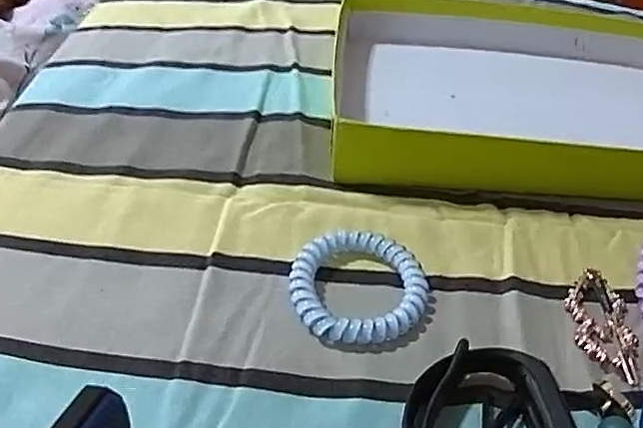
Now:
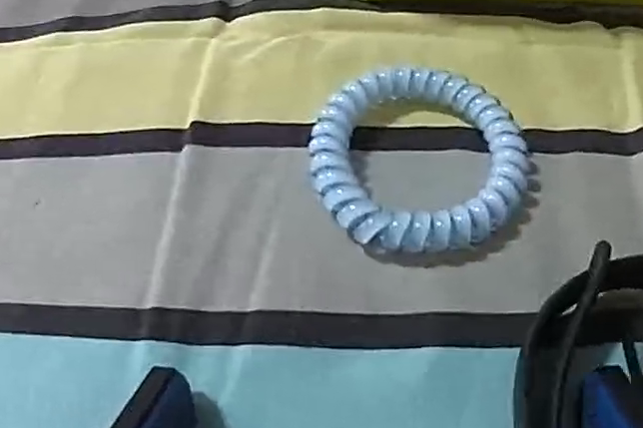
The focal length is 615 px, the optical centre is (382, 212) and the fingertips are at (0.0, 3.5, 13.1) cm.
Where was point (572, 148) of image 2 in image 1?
[461, 288]
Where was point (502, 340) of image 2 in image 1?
[400, 398]
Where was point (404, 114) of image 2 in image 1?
[352, 260]
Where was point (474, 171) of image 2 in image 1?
[393, 298]
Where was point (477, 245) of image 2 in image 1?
[390, 342]
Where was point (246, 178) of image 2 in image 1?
[247, 292]
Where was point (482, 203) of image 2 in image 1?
[394, 316]
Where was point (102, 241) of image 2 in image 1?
[148, 319]
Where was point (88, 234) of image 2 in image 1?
[139, 314]
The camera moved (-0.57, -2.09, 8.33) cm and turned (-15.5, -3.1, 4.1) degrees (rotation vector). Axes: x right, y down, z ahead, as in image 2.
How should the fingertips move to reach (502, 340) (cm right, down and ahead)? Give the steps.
In image 1: (400, 398)
Lens distortion: small
Without the rotation = (400, 398) rotated by (15.5, 3.1, -4.1) degrees = (439, 224)
Shift in y = 224 - 340 = -116 px
Pixels from centre = 224 - 212 = 12 px
Depth = (focal length · move down - pixels from centre · move ahead) / shift = (615 · (-2.09) - 12 · 8.33) / (-116) = (-1285.35 - 99.96) / (-116) = -1385.31 / (-116) = 11.9 cm
Right of the camera = (x - centre x) · depth / focal length = (502 - 382) · 11.9 / 615 = 2.3 cm
Down from the camera = (y - centre y) · depth / focal length = (340 - 212) · 11.9 / 615 = 2.5 cm
Offset = (right, down, depth) - fingertips = (2.3, 2.5, 11.9) - (0.0, 3.5, 13.1) = (2.3, -1.0, -1.2) cm
Between the fingers? maybe
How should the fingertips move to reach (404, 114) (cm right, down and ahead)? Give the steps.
In image 1: (352, 260)
Lens distortion: too large to triangulate
Estimated depth ≈ 15.8 cm
Right of the camera = (x - centre x) · depth / focal length = (404 - 382) · 15.8 / 615 = 0.6 cm
Down from the camera = (y - centre y) · depth / focal length = (114 - 212) · 15.8 / 615 = -2.5 cm
Offset = (right, down, depth) - fingertips = (0.6, -2.5, 15.8) - (0.0, 3.5, 13.1) = (0.6, -6.0, 2.7) cm
Between the fingers? no
